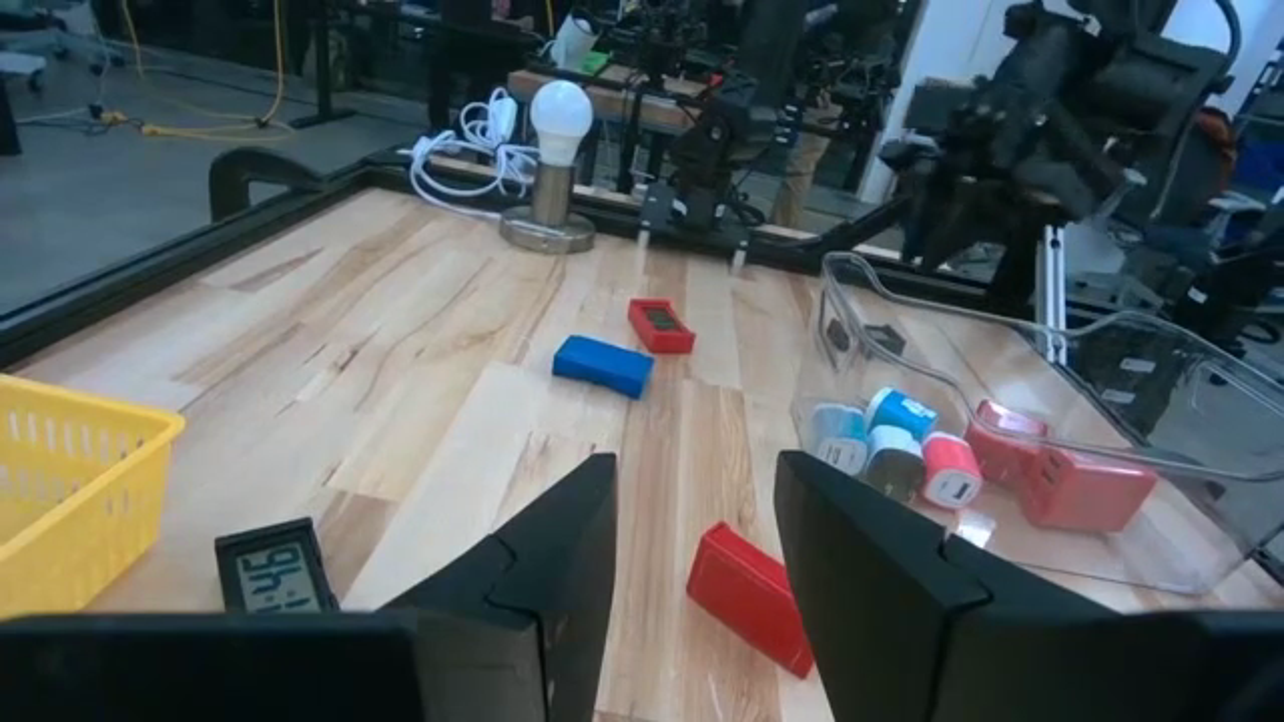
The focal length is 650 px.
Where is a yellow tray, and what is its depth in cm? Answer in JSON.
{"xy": [87, 444], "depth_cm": 24.6}
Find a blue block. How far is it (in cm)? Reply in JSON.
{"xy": [594, 362], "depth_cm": 43.6}
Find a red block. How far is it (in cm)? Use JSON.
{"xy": [1086, 492], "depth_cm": 35.3}
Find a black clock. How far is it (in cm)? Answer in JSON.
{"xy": [273, 582], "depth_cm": 24.3}
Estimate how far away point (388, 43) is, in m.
4.540
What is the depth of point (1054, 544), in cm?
36.8
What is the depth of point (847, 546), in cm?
7.8
